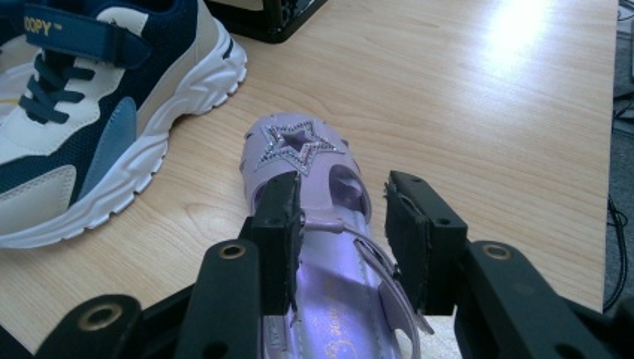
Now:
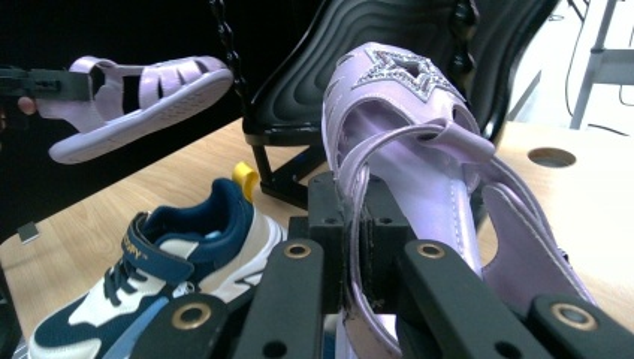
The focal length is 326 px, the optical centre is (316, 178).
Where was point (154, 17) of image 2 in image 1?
out of view
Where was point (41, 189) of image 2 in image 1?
out of view
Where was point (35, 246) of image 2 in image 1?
out of view
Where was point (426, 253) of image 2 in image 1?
on the gripper
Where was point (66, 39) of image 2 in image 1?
out of view
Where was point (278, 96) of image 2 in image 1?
out of view
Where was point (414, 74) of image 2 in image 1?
moved
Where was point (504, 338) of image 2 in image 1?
on the gripper
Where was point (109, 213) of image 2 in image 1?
out of view
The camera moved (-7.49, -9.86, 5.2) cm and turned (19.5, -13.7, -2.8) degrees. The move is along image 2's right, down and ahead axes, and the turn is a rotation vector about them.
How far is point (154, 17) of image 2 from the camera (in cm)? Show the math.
Same point in image 1: out of view, so can't triangulate
Depth ≈ 107.2 cm
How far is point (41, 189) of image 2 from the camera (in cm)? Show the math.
Same point in image 1: out of view, so can't triangulate
Depth ≈ 95.4 cm
